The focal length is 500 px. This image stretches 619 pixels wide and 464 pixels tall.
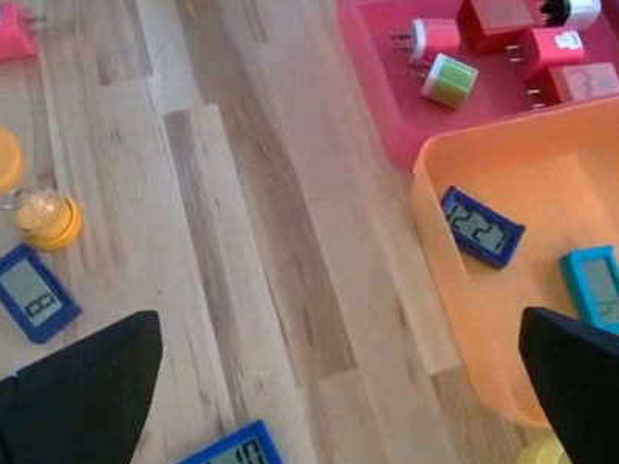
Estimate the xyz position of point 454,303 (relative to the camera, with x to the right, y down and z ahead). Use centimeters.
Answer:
(9.4, 4.7, 32.9)

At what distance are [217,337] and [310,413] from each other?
80 millimetres

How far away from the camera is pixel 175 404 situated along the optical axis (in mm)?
323

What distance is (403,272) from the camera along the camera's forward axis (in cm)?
36.4

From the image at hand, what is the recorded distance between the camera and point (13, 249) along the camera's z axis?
34.0 cm

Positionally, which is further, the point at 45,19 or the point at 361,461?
the point at 45,19

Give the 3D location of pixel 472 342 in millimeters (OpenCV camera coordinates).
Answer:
(102, 69, 315)

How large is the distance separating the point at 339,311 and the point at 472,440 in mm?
120

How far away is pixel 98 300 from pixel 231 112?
0.177 m

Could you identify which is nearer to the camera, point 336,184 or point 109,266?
point 109,266

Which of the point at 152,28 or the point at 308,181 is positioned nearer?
the point at 308,181

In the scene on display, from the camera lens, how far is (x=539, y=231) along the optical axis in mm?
380

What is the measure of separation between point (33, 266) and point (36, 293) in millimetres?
19

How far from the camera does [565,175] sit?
39.7 cm

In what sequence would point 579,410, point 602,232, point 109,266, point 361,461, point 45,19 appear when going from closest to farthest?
point 579,410, point 361,461, point 109,266, point 602,232, point 45,19

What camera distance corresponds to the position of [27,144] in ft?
1.256

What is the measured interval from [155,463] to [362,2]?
40.2 cm

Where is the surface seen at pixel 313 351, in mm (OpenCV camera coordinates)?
(2, 81, 339)

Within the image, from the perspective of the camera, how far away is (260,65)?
1.382 feet

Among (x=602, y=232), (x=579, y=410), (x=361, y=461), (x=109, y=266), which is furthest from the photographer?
(x=602, y=232)

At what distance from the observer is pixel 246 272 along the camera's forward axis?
0.357 m

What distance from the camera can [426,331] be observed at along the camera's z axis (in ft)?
1.145

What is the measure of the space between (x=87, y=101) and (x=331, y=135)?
0.198 metres
